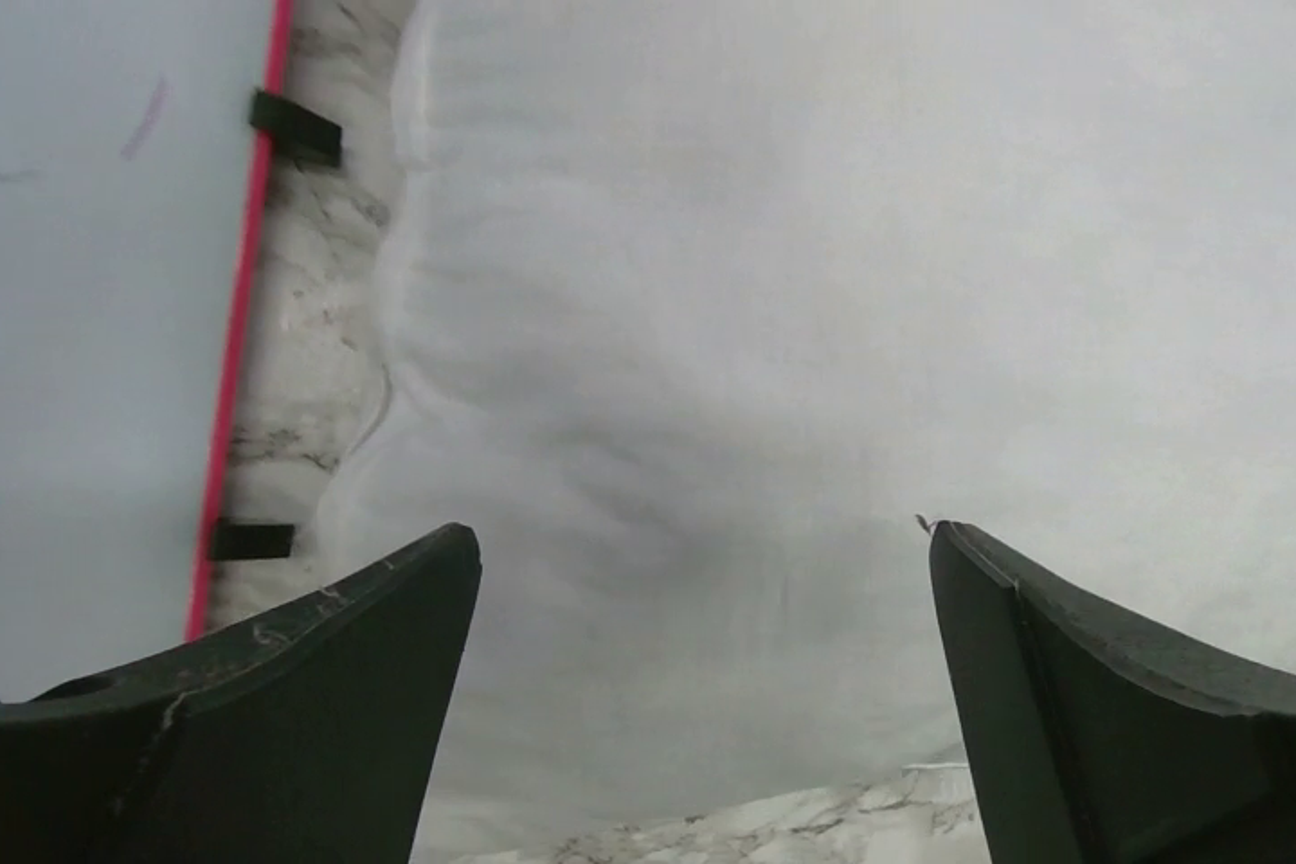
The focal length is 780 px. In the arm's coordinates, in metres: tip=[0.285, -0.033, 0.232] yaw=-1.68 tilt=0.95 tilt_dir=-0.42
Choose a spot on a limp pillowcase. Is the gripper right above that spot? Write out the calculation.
Limp pillowcase: at (1028, 269)
Where the gripper would land: (658, 524)
Error right in the picture ≈ 0.081 m
Error up in the picture ≈ 0.060 m
Picture right, in the arm's axes = (cos(yaw), sin(yaw)) = (cos(-1.68), sin(-1.68)) = (-0.109, -0.994)
Picture up, in the arm's axes = (-sin(yaw), cos(yaw)) = (0.994, -0.109)
Move = error right × picture right + error up × picture up = 0.081 × (-0.109, -0.994) + 0.060 × (0.994, -0.109) = (0.051, -0.087) m
Goal = tip + move = (0.285, -0.033) + (0.051, -0.087) = (0.336, -0.120) m
Length of the move = √(0.051² + (-0.087)²) = 0.101 m
Lined up (within 0.02 m)? 0.101 ≥ 0.02, so no
